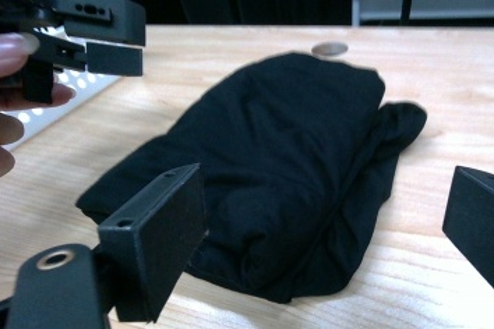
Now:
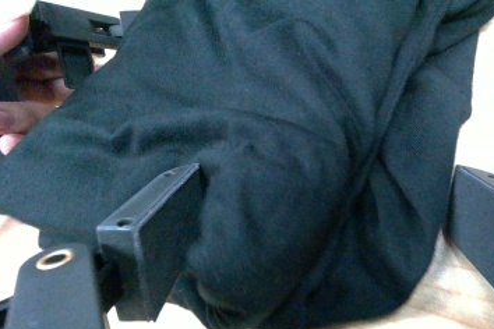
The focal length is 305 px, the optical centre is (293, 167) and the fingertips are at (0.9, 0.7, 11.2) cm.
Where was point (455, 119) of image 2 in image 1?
[380, 196]
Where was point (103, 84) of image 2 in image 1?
[175, 143]
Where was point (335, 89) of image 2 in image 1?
[321, 169]
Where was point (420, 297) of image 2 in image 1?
[353, 286]
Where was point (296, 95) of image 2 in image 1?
[303, 169]
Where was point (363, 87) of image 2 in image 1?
[335, 171]
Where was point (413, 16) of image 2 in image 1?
[364, 140]
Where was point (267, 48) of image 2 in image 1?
[285, 142]
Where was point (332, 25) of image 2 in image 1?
[322, 138]
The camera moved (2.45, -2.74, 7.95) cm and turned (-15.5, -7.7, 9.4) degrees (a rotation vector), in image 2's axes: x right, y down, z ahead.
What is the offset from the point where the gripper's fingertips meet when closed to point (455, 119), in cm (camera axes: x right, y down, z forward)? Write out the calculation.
Same point in image 1: (380, 196)
Lens distortion: small
Without the rotation = (380, 196) rotated by (15.5, 7.7, -9.4) degrees = (425, 93)
Disparity in x = 425 - 455 = -30 px
Pixels from centre = 425 - 293 = 132 px
Depth = (focal length * move right - pixels from centre * move ahead) / disparity = (305 * 2.45 - 132 * 7.95) / (-30) = (747.25 - 1049.4) / (-30) = -302.15 / (-30) = 10.1 cm
Right of the camera = (x - centre x) * depth / focal length = (455 - 293) * 10.1 / 305 = 5.4 cm
Down from the camera = (y - centre y) * depth / focal length = (119 - 167) * 10.1 / 305 = -1.6 cm
From the fingertips = (right, down, depth) - fingertips = (5.4, -1.6, 10.1) - (0.9, 0.7, 11.2) = (4.5, -2.3, -1.1) cm
Would the fingertips close on that exact spot? no
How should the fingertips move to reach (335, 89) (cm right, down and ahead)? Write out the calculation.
Same point in image 1: (321, 169)
Lens distortion: small
Without the rotation = (321, 169) rotated by (15.5, 7.7, -9.4) degrees = (358, 75)
Disparity in x = 358 - 335 = 23 px
Pixels from centre = 358 - 293 = 65 px
Depth = (focal length * move right - pixels from centre * move ahead) / disparity = (305 * 2.45 - 65 * 7.95) / 23 = (747.25 - 516.75) / 23 = 230.5 / 23 = 10.0 cm
Right of the camera = (x - centre x) * depth / focal length = (335 - 293) * 10.0 / 305 = 1.4 cm
Down from the camera = (y - centre y) * depth / focal length = (89 - 167) * 10.0 / 305 = -2.6 cm
From the fingertips = (right, down, depth) - fingertips = (1.4, -2.6, 10.0) - (0.9, 0.7, 11.2) = (0.5, -3.3, -1.2) cm
Would the fingertips close on that exact spot? no
